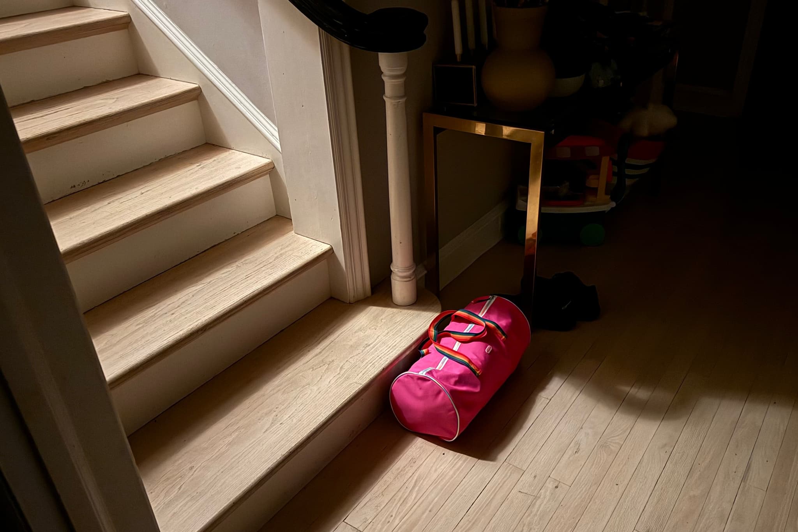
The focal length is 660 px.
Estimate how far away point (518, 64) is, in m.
1.848
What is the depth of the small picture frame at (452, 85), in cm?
193.9
